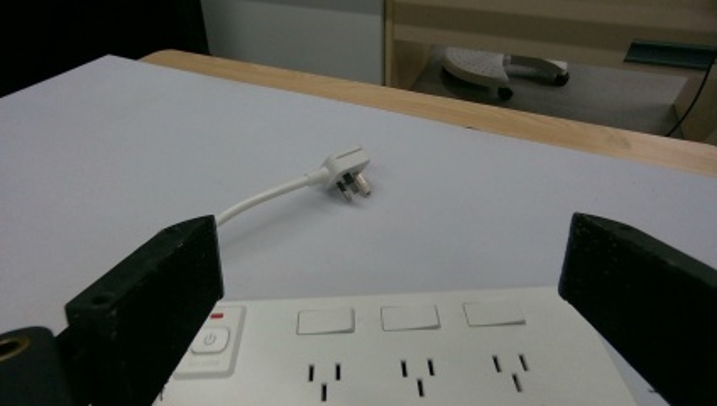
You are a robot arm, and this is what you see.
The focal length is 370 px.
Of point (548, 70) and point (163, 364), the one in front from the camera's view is point (163, 364).
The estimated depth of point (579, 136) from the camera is 15.1 in.
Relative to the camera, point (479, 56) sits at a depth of 68.2 in.
